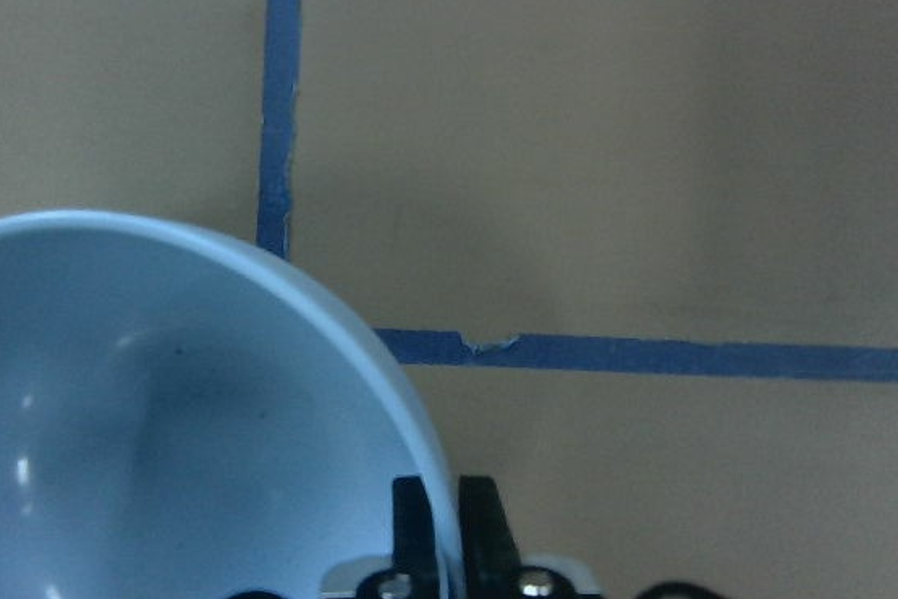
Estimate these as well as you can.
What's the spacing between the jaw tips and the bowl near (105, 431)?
Approximately 9.8 centimetres
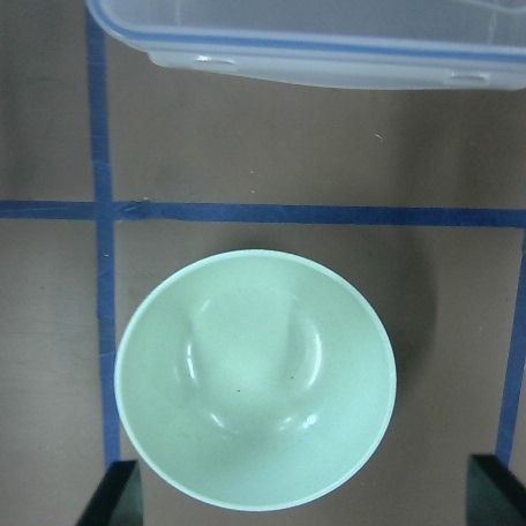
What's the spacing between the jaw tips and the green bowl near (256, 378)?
Approximately 15.1 centimetres
